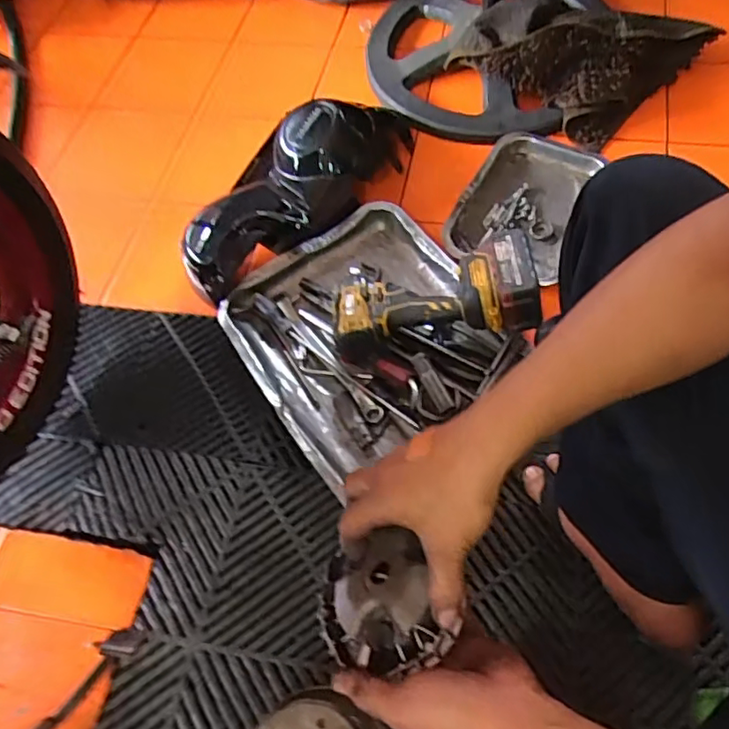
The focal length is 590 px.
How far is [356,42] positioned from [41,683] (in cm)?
115.8

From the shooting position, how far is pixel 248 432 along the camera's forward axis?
0.773 meters

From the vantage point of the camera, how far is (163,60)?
127.7 cm

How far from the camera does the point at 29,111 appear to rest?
1249 millimetres

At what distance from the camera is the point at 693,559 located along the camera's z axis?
0.390m

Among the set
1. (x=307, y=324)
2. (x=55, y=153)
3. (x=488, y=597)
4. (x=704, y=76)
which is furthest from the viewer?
(x=55, y=153)

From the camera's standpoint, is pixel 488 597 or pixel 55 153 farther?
pixel 55 153

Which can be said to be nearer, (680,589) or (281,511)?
(680,589)

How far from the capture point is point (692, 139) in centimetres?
87.2

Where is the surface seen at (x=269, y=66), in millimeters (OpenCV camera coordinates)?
(-187, -621, 1259)

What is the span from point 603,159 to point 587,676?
0.701 metres

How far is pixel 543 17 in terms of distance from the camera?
846mm

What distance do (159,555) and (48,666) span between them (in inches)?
6.02

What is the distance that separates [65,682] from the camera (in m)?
0.688

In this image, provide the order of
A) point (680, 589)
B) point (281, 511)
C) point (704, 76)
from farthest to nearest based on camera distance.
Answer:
point (704, 76), point (281, 511), point (680, 589)

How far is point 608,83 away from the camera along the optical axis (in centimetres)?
85.3

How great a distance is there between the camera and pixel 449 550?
1.190 ft

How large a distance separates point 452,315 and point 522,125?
40.0 cm

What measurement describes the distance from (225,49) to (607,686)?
1302mm

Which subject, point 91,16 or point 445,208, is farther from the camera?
point 91,16

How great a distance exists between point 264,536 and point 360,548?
1.030ft

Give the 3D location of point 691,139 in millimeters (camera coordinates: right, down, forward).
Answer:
(527, -362, 874)

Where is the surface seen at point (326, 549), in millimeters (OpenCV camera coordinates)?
(-38, 212, 692)
